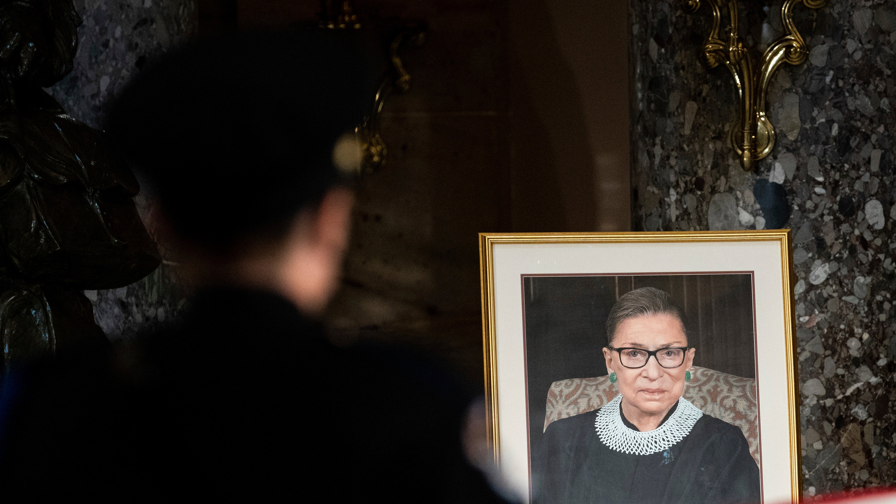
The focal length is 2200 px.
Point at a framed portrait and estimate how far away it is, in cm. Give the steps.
Location: (641, 372)
Endpoints: (486, 356), (793, 388)
Apparent size = sqrt((793 - 486)^2 + (388 - 356)^2) = 309 px
Actual size ≈ 60.0 cm
Distance from the camera = focal length * actual size / apparent size = 2200 * 60.0 / 309 = 427.2 cm
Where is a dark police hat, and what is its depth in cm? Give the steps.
Location: (242, 128)
Endpoints: (134, 167), (371, 85)
Apparent size = sqrt((371 - 134)^2 + (167 - 85)^2) = 251 px
Actual size ≈ 24.1 cm
Distance from the camera = focal length * actual size / apparent size = 2200 * 24.1 / 251 = 211.2 cm
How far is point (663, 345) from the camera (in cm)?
426.4
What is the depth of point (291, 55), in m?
2.137
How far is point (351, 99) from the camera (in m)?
2.152
